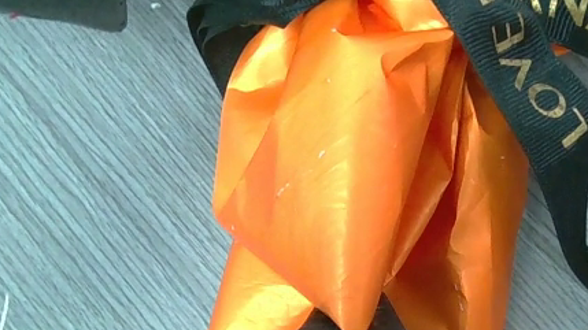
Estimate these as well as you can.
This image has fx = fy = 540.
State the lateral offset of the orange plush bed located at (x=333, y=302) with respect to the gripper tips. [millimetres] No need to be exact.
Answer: Not visible
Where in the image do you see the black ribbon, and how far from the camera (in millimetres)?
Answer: (x=542, y=36), 126 millimetres
